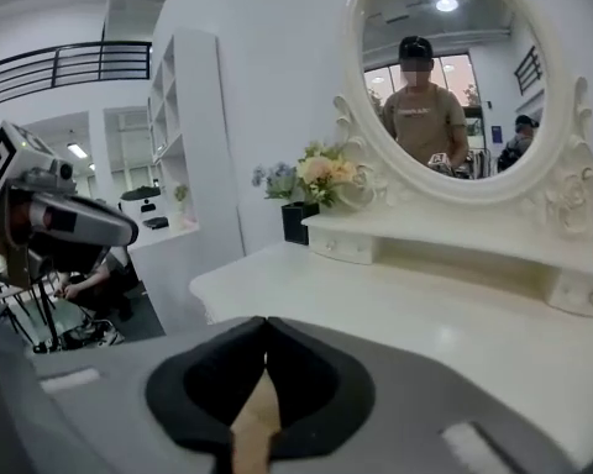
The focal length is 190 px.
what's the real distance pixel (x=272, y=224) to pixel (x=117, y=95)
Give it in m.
~3.033 m
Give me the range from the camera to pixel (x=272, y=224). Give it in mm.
~860 mm
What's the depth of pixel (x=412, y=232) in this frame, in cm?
~36.6 cm
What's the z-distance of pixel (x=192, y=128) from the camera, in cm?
~76.9 cm
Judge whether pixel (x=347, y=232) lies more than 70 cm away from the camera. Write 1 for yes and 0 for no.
0
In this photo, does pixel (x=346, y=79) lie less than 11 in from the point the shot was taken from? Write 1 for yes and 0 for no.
0
